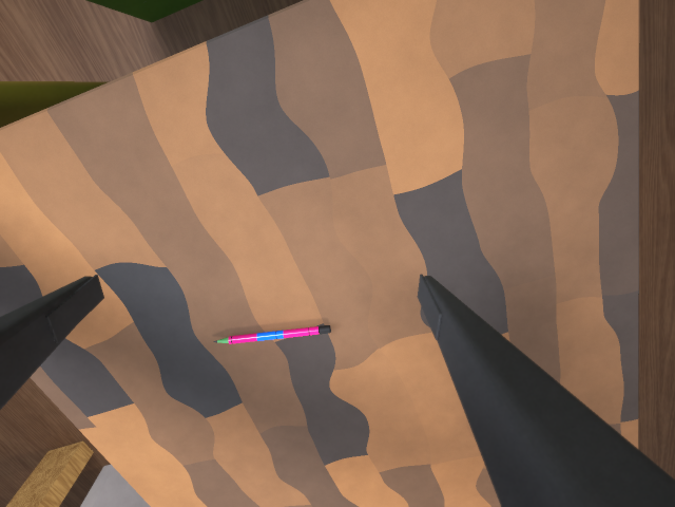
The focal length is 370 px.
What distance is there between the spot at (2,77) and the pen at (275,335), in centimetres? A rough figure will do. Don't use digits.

One hundred thirty-one centimetres.

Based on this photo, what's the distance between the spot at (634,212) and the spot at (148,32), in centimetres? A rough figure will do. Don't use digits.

One hundred twenty-two centimetres.

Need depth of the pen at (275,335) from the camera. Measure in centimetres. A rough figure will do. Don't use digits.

Thirty-seven centimetres.

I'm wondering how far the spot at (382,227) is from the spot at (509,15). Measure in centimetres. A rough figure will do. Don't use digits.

Eighteen centimetres.

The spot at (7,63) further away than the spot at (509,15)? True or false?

True.

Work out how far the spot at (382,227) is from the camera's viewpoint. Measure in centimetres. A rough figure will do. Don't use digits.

Thirty-three centimetres.

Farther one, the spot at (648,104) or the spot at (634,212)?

The spot at (648,104).

